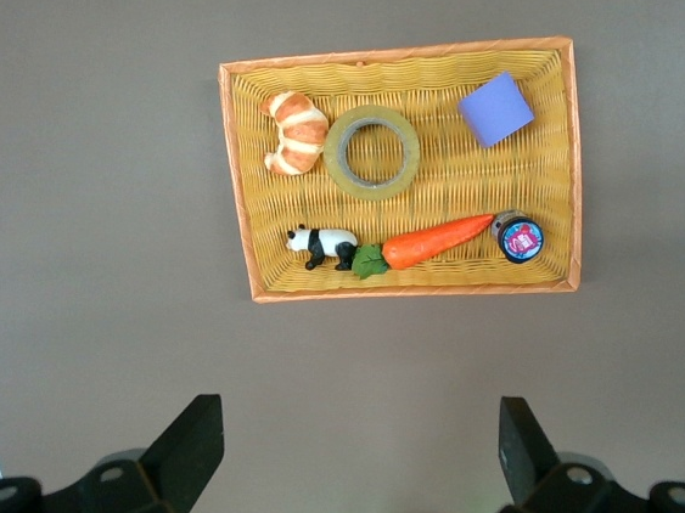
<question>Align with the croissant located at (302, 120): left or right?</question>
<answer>Left</answer>
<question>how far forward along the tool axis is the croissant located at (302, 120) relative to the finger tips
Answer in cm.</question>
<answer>Around 40.1 centimetres</answer>
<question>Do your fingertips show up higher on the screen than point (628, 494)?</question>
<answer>Yes</answer>
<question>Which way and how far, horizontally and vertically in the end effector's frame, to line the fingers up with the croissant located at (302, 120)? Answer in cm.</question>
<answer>Left 9.3 centimetres, up 17.5 centimetres</answer>
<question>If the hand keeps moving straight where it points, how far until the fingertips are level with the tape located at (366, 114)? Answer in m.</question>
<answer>Around 0.394 metres</answer>
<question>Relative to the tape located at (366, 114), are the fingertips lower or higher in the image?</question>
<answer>Lower</answer>
